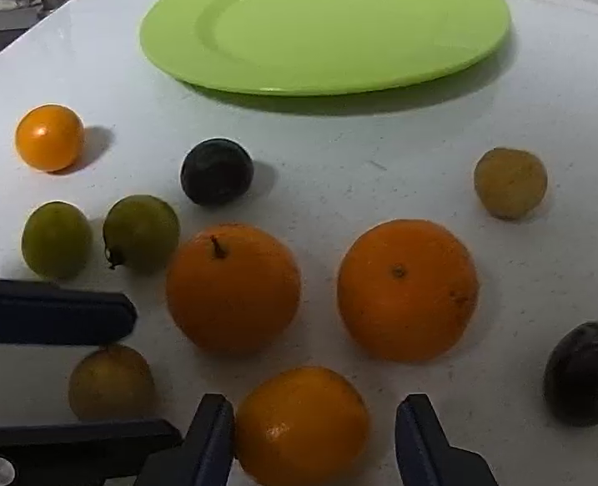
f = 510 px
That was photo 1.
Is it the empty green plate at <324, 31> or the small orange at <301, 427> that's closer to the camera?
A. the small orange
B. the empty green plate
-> A
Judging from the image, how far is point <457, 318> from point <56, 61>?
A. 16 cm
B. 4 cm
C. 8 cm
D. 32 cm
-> D
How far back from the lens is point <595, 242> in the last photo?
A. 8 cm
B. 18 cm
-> B
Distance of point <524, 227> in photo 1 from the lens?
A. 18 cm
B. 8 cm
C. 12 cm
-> A
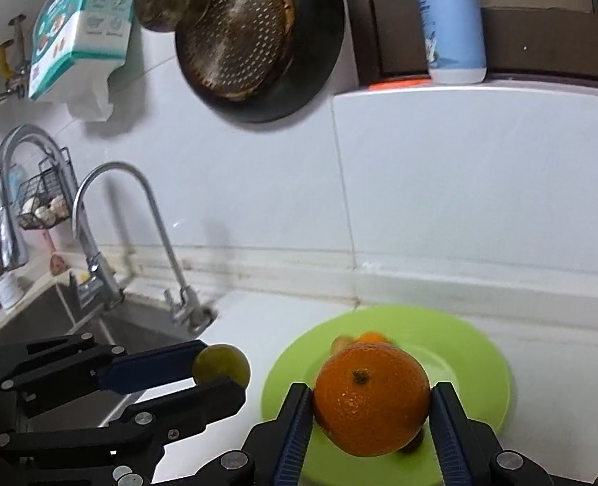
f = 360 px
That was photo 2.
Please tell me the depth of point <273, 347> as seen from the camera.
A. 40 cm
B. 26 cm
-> A
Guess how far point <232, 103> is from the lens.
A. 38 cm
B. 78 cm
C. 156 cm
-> A
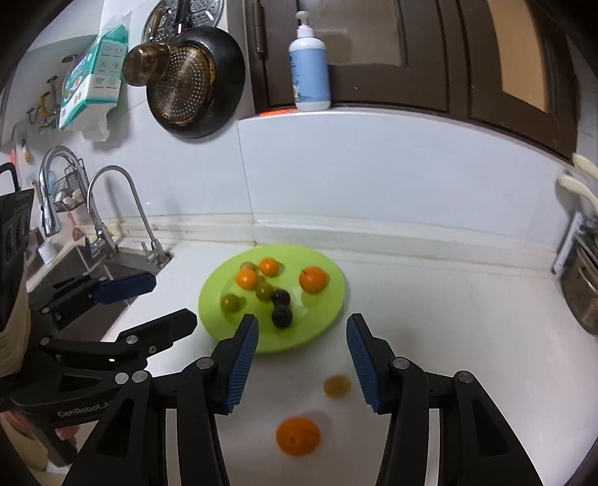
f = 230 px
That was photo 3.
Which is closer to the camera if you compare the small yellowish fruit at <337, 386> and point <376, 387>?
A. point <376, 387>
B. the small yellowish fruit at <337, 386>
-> A
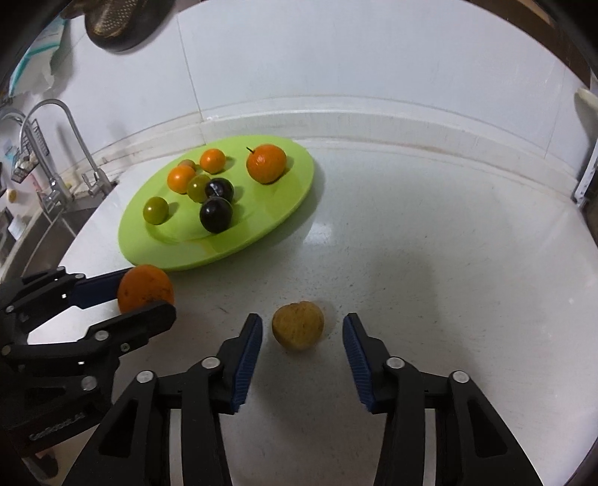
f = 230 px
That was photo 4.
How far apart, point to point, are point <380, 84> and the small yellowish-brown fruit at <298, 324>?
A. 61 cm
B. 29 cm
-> B
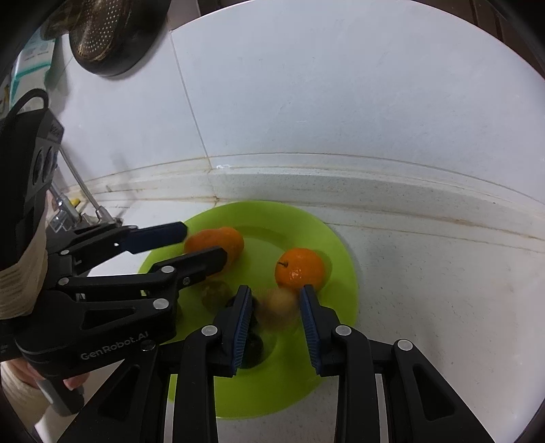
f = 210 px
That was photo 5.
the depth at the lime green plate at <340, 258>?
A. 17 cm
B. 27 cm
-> A
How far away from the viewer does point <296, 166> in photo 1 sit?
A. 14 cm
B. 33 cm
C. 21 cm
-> C
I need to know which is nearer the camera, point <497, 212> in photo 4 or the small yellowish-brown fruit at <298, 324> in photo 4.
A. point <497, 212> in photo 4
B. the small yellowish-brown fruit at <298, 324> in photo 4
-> B
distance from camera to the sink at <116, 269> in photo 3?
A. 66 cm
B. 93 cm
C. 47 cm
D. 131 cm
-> C
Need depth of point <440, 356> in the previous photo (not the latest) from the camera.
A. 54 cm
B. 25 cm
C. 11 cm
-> C
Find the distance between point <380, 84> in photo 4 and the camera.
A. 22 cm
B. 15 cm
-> A
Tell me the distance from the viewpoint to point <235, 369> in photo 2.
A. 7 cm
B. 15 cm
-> B
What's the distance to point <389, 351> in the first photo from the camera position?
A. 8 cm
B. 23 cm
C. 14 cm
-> C
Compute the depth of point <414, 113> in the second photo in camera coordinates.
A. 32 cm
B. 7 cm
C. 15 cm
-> A
